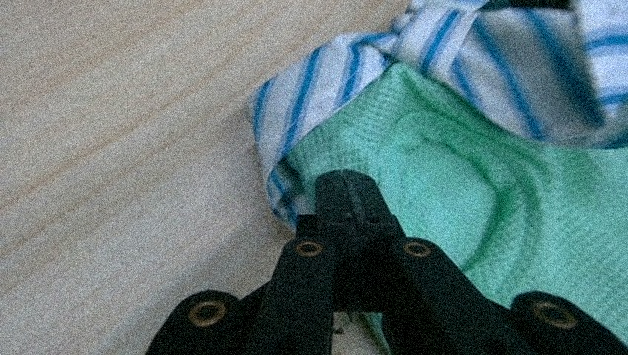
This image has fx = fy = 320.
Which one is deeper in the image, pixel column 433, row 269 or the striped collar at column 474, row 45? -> The farther one is the striped collar at column 474, row 45.
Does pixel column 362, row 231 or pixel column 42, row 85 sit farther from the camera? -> The farther one is pixel column 42, row 85.
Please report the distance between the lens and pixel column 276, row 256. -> Maybe 111 millimeters.
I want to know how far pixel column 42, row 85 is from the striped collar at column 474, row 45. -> ~160 millimeters
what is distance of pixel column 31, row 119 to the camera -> The camera is 119 millimeters from pixel column 31, row 119.
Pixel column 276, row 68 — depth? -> Maybe 141 millimeters.
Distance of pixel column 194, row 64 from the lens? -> Estimated at 137 millimeters.
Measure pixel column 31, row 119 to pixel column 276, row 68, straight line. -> I get 95 millimeters.
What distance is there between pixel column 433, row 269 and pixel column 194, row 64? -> The distance is about 125 millimeters.
